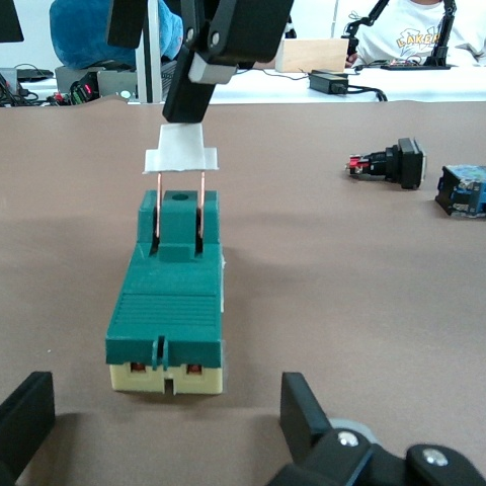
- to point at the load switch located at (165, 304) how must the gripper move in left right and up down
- 0 millimetres to the left, 39 millimetres up
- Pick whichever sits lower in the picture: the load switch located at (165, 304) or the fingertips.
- the fingertips
